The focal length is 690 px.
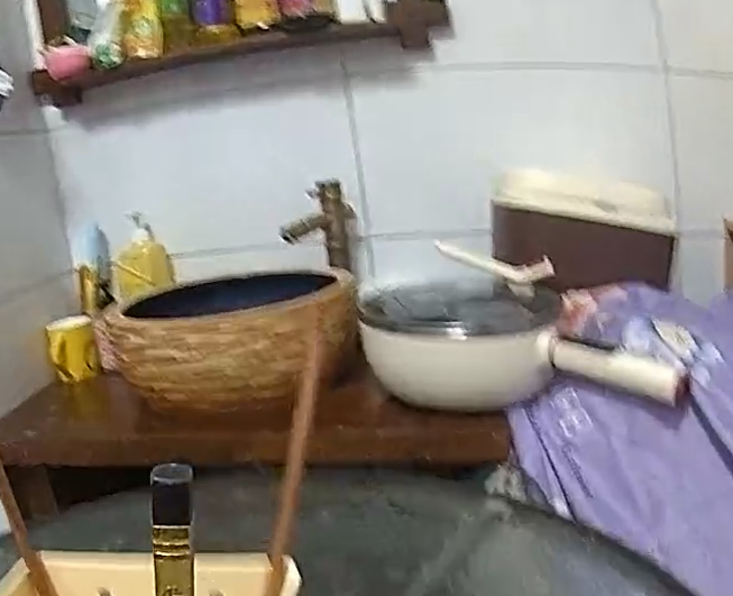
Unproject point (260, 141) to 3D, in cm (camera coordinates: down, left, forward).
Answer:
(-29.2, 18.1, 125.8)

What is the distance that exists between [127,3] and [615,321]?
0.95 m

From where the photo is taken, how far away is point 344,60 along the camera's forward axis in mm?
1216

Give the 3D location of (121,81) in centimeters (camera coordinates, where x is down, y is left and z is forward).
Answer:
(-43.9, 44.1, 124.6)

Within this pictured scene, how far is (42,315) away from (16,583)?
1005 millimetres

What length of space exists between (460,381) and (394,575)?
0.34 metres

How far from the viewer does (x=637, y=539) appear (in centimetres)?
71.3

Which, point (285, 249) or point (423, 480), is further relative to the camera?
point (285, 249)

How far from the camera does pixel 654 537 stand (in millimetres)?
703

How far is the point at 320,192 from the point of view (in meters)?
1.18

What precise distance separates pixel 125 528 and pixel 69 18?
1.04 metres

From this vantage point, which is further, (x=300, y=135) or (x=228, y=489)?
(x=300, y=135)

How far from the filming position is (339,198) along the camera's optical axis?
3.879 feet

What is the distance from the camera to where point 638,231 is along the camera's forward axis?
99.8cm

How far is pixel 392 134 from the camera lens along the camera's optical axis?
123.7 cm

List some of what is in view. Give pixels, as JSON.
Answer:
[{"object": "black chopstick", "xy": [171, 588]}]

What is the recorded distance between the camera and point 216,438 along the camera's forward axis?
863 millimetres

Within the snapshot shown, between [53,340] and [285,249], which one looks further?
[285,249]
